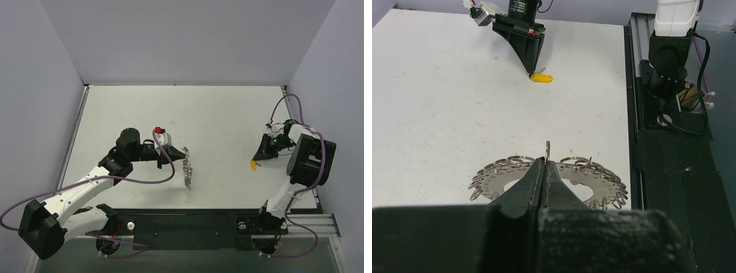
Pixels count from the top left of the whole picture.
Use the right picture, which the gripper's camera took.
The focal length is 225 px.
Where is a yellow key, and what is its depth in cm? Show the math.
Pixel: (541, 77)
Opposite edges: (529, 77), (552, 79)
Size in the image = sqrt((552 - 529)^2 + (79 - 77)^2) = 23 px
True size ≈ 5.0 cm
Depth = focal length * true size / size in the image = 225 * 5.0 / 23 = 48.9 cm
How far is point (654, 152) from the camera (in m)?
0.416
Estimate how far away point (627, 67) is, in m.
0.537
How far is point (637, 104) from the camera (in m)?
0.470
